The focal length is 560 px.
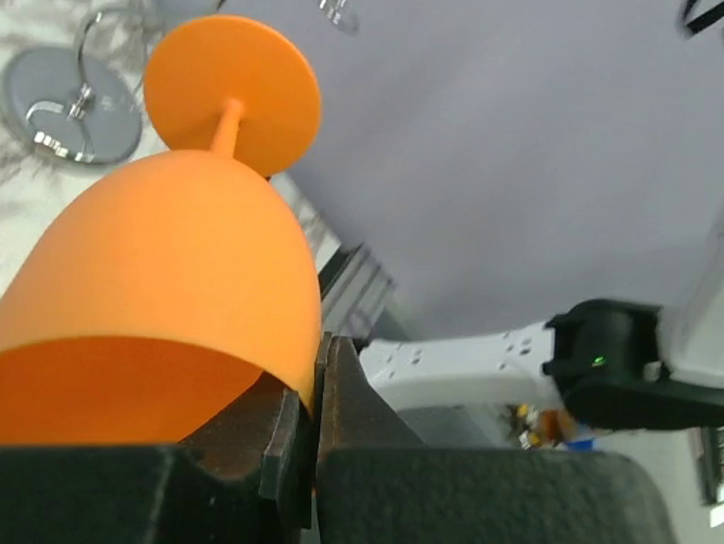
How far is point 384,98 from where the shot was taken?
0.725 meters

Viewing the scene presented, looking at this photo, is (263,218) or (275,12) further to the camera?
(275,12)

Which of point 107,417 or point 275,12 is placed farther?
point 275,12

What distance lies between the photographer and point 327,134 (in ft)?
2.587

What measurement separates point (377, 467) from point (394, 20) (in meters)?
0.705

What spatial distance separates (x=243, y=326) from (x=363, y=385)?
2.5 cm

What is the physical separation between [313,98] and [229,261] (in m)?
0.134

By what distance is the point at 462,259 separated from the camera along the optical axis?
0.820 meters

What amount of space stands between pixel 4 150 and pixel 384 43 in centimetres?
43.8

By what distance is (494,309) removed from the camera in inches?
33.41

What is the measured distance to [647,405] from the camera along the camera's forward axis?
41.8 centimetres

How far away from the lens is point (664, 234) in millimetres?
683

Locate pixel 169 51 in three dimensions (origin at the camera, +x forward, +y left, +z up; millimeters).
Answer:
(212, 74, 85)

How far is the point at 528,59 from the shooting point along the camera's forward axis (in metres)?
0.632

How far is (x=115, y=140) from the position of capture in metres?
0.606

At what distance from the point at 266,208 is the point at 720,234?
0.329 m

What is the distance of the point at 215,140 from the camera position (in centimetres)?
20.5

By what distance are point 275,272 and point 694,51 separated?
610 mm

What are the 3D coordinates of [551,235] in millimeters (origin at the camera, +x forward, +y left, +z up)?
(741, -249, 48)

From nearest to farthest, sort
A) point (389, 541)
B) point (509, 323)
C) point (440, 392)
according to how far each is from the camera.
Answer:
point (389, 541) < point (440, 392) < point (509, 323)

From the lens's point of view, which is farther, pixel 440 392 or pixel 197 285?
pixel 440 392

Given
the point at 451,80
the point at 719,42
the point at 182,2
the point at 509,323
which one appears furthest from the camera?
the point at 509,323

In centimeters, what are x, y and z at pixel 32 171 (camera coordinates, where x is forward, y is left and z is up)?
(54.3, 32.9, 10.0)
